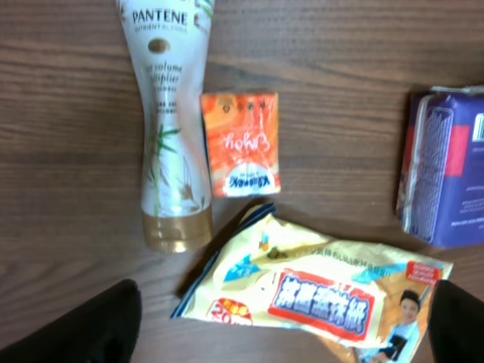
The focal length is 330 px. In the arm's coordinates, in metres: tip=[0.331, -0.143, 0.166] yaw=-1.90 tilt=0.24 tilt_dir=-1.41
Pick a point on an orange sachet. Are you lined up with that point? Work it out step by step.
Orange sachet: pixel (243, 143)
Going straight down, the gripper lands at: (233, 161)
Error right in the picture ≈ 0.007 m
Error up in the picture ≈ 0.013 m
Picture right, in the arm's axes = (cos(yaw), sin(yaw)) = (cos(-1.90), sin(-1.90)) = (-0.323, -0.946)
Picture up, in the arm's axes = (-sin(yaw), cos(yaw)) = (0.946, -0.323)
Move = error right × picture right + error up × picture up = 0.007 × (-0.323, -0.946) + 0.013 × (0.946, -0.323) = (0.010, -0.011) m
New position = tip + move = (0.331, -0.143) + (0.010, -0.011) = (0.341, -0.154) m
Distance to move = √(0.010² + (-0.011)²) = 0.015 m
Lined up (within 0.02 m)? 0.015 < 0.02, so yes
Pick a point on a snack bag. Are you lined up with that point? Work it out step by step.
Snack bag: pixel (319, 287)
Going straight down, the gripper lands at: (233, 161)
Error right in the picture ≈ 0.068 m
Error up in the picture ≈ -0.111 m
Picture right, in the arm's axes = (cos(yaw), sin(yaw)) = (cos(-1.90), sin(-1.90)) = (-0.323, -0.946)
Picture up, in the arm's axes = (-sin(yaw), cos(yaw)) = (0.946, -0.323)
Move = error right × picture right + error up × picture up = 0.068 × (-0.323, -0.946) + (-0.111) × (0.946, -0.323) = (-0.127, -0.028) m
New position = tip + move = (0.331, -0.143) + (-0.127, -0.028) = (0.204, -0.171) m
Distance to move = √((-0.127)² + (-0.028)²) = 0.130 m
Lined up (within 0.02 m)? 0.130 ≥ 0.02, so no
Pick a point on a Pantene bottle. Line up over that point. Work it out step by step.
Pantene bottle: pixel (169, 132)
Going straight down, the gripper lands at: (233, 161)
Error right in the picture ≈ -0.038 m
Error up in the picture ≈ 0.026 m
Picture right, in the arm's axes = (cos(yaw), sin(yaw)) = (cos(-1.90), sin(-1.90)) = (-0.323, -0.946)
Picture up, in the arm's axes = (-sin(yaw), cos(yaw)) = (0.946, -0.323)
Move = error right × picture right + error up × picture up = -0.038 × (-0.323, -0.946) + 0.026 × (0.946, -0.323) = (0.037, 0.028) m
New position = tip + move = (0.331, -0.143) + (0.037, 0.028) = (0.368, -0.115) m
Distance to move = √(0.037² + 0.028²) = 0.046 m
Lined up to begin with (within 0.02 m)? 0.046 ≥ 0.02, so no
